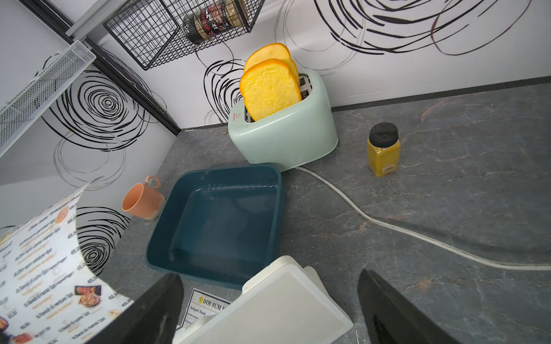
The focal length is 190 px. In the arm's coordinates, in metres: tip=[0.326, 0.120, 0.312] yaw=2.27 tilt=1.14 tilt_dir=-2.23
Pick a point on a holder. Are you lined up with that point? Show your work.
Holder: pixel (277, 306)
Where the gripper would land, going straight down: (338, 307)
Gap right in the picture ≈ -0.055 m
Gap up in the picture ≈ -0.002 m
Picture right, in the arm's axes = (cos(yaw), sin(yaw)) = (cos(2.27), sin(2.27)) = (-0.644, 0.765)
Picture up, in the arm's axes = (-sin(yaw), cos(yaw)) = (-0.765, -0.644)
Move = gap right × picture right + gap up × picture up = -0.055 × (-0.644, 0.765) + (-0.002) × (-0.765, -0.644) = (0.037, -0.041) m
Goal = tip + move = (0.326, 0.120) + (0.037, -0.041) = (0.363, 0.079) m
Length of the move = √(0.037² + (-0.041)²) = 0.055 m
Lined up (within 0.02 m)? 0.055 ≥ 0.02, so no
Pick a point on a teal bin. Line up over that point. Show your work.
Teal bin: pixel (277, 207)
Where the gripper would land, going straight down: (338, 307)
Gap right in the picture ≈ -0.090 m
Gap up in the picture ≈ 0.157 m
Picture right, in the arm's axes = (cos(yaw), sin(yaw)) = (cos(2.27), sin(2.27)) = (-0.644, 0.765)
Picture up, in the arm's axes = (-sin(yaw), cos(yaw)) = (-0.765, -0.644)
Move = gap right × picture right + gap up × picture up = -0.090 × (-0.644, 0.765) + 0.157 × (-0.765, -0.644) = (-0.062, -0.170) m
Goal = tip + move = (0.326, 0.120) + (-0.062, -0.170) = (0.264, -0.050) m
Length of the move = √((-0.062)² + (-0.170)²) = 0.181 m
Lined up to begin with (within 0.02 m)? 0.181 ≥ 0.02, so no
